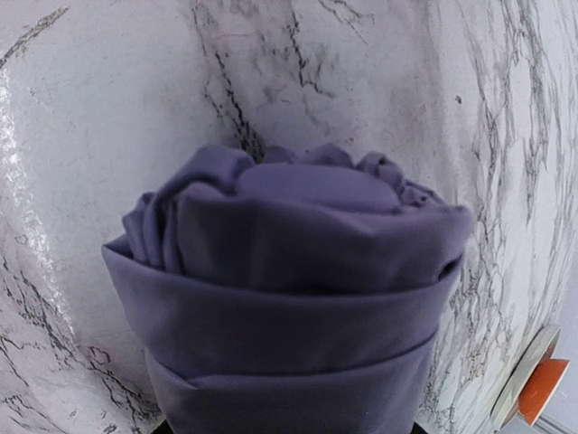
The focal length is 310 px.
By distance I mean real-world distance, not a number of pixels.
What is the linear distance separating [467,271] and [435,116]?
0.092m

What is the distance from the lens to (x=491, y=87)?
13.1cm

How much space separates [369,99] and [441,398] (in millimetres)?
224

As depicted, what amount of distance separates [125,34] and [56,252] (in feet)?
0.189

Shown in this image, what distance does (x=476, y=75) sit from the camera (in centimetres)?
12.2

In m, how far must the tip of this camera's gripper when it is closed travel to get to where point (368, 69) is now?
0.104

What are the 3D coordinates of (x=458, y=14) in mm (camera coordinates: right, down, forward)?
(83, -95, 109)

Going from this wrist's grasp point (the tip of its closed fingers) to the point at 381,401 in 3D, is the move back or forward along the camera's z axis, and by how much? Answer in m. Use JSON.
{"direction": "back", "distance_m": 0.037}

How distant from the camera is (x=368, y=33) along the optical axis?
0.298 feet

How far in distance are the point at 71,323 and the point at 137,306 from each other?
0.033m

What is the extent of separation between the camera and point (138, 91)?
6.7 cm

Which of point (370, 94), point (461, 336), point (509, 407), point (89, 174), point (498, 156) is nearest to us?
point (89, 174)

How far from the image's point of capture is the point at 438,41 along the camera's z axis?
10.6 cm

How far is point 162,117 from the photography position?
0.232 ft

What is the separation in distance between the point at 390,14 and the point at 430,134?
5.0 cm

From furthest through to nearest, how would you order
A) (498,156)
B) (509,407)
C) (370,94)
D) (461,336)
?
(509,407) → (461,336) → (498,156) → (370,94)

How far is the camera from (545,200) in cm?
20.2

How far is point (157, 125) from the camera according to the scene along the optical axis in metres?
0.071

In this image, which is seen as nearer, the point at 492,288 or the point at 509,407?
the point at 492,288

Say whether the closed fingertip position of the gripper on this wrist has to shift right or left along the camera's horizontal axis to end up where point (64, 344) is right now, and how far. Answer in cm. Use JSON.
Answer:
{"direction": "left", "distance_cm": 6.4}

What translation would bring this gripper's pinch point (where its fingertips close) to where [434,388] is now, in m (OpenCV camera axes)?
(0.106, 0.069, 0.083)

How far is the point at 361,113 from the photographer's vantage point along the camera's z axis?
0.096 m

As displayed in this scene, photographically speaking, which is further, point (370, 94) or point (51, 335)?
point (370, 94)

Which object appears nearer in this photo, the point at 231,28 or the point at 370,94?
the point at 231,28

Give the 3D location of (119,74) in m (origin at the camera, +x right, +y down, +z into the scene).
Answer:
(-0.039, -0.034, 0.063)

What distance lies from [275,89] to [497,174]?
14.1 centimetres

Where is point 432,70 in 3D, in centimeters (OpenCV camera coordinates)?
(6.1, -5.9, 10.7)
